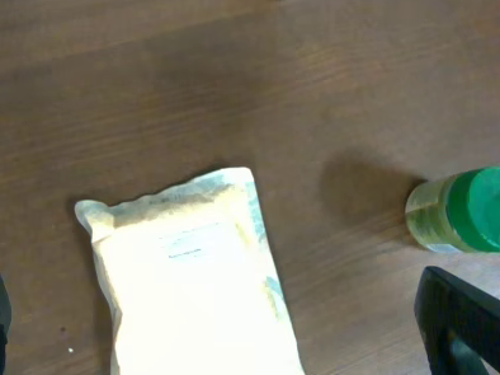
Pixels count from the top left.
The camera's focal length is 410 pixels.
Suppose this photo were printed on window glass so it reads correctly from indoors. Seen from outdoors, is the packet at pixel (184,261) to the right or left of the bottle at pixel (475,211)? Answer: Right.
When swapping the bottle at pixel (475,211) and the packet at pixel (184,261), which object travels toward the right of the frame: the packet at pixel (184,261) or the bottle at pixel (475,211)? Answer: The packet.
